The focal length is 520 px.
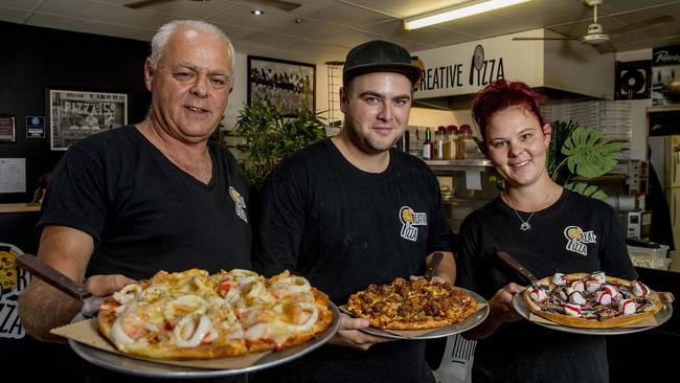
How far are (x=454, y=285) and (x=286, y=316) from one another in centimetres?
90

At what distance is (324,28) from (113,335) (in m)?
5.19

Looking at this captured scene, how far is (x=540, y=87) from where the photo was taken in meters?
5.55

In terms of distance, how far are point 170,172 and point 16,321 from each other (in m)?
2.85

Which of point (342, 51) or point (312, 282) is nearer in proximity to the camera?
point (312, 282)

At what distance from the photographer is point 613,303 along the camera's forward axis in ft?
5.12

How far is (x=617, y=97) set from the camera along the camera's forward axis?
690cm

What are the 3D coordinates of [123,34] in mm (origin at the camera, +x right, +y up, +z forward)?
(-2501, 1823, 6039)

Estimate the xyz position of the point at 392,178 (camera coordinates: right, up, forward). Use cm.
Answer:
(18, 4, 178)

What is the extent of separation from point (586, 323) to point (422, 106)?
581cm

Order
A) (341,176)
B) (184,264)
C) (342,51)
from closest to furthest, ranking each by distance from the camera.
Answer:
(184,264) < (341,176) < (342,51)

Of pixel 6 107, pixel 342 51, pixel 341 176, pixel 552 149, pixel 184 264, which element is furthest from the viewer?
pixel 342 51

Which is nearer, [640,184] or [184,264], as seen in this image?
[184,264]

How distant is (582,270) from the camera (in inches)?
67.4

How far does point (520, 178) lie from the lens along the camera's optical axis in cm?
175

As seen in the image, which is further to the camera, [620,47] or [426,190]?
[620,47]

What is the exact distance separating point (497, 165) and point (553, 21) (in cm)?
416

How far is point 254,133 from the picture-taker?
5176mm

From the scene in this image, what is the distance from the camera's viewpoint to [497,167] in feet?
5.95

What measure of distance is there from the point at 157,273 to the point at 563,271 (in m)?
1.26

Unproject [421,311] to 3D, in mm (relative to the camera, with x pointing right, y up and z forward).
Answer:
(232, -343, 1493)

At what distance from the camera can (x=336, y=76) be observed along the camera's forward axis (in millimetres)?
8125

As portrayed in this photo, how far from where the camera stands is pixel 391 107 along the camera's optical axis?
5.49 ft
